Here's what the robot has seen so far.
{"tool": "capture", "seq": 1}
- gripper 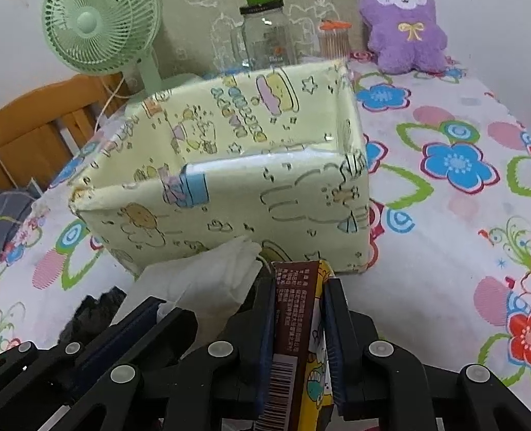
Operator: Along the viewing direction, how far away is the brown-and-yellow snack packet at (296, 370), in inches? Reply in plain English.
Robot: The depth is 3.6 inches.
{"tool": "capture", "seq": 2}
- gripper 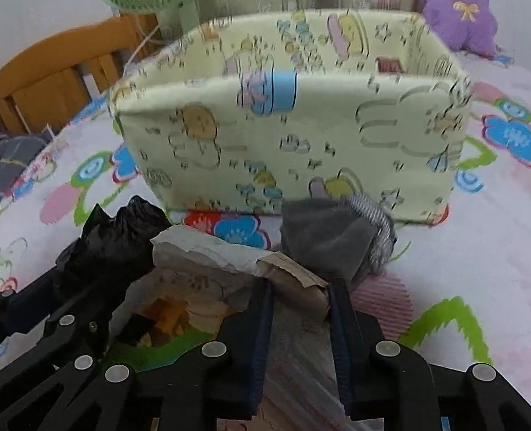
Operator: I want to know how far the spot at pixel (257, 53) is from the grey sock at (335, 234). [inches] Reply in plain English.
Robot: Just about 8.0 inches.
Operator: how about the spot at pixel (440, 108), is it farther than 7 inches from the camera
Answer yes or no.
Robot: no
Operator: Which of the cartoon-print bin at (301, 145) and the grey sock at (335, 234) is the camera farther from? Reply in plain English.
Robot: The cartoon-print bin is further away.
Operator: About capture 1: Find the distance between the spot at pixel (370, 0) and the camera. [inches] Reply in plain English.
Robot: The spot at pixel (370, 0) sits about 16.4 inches away.
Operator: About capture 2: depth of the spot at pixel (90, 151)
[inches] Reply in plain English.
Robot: Close to 12.9 inches.
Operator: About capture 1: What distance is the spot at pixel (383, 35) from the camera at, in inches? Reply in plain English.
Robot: It's 16.4 inches away.
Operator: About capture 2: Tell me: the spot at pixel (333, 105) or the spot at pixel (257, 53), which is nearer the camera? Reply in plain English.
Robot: Going with the spot at pixel (333, 105).
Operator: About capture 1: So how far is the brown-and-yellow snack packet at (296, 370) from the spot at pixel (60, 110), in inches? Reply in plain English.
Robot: Roughly 34.9 inches.
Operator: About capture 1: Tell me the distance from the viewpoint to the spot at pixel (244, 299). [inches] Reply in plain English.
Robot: Depth: 5.9 inches.
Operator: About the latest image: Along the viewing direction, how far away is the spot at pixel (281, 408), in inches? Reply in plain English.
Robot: 4.4 inches.
